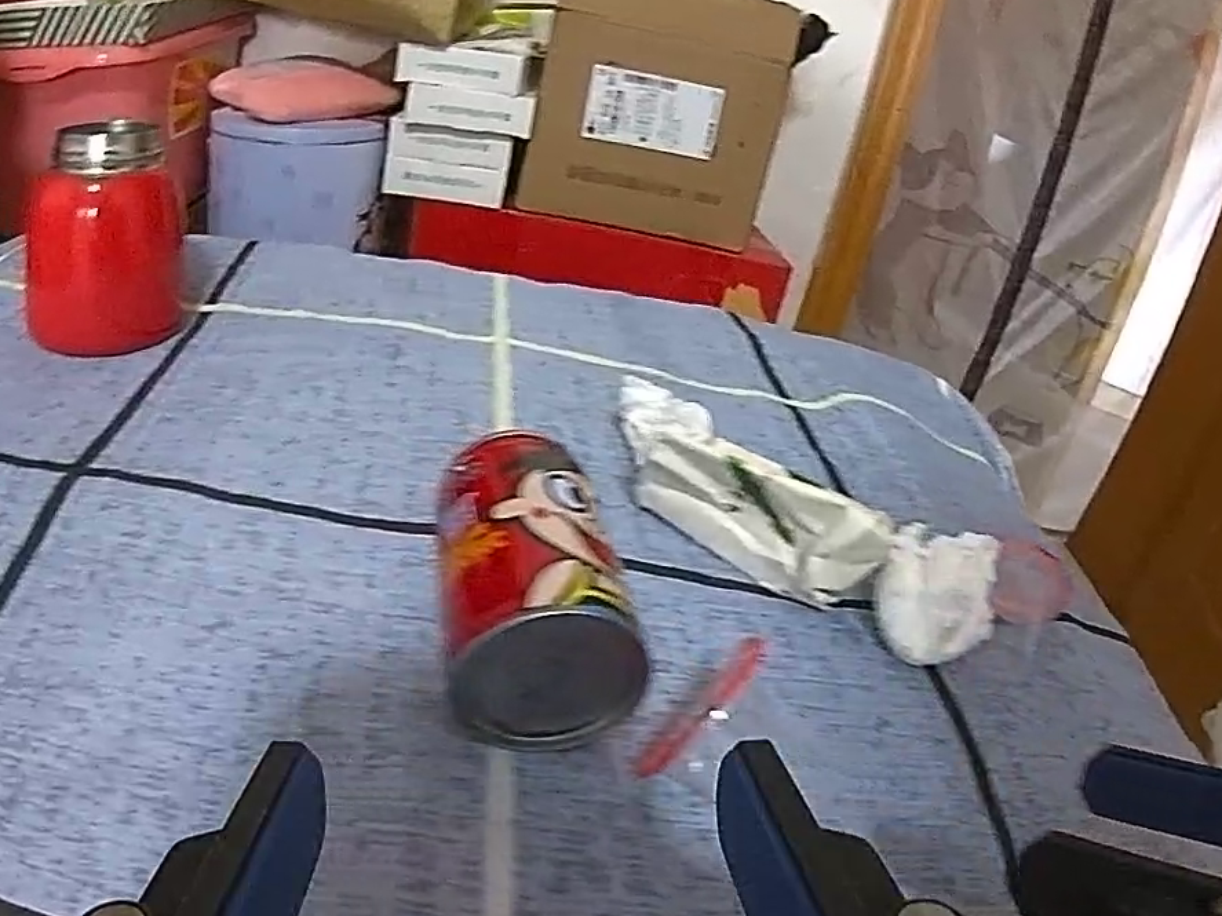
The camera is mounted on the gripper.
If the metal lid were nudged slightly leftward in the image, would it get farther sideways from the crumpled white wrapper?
Yes
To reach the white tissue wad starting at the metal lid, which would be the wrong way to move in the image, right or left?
Left
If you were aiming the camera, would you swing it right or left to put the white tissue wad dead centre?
Right
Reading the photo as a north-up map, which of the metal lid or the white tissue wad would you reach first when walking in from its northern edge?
The metal lid
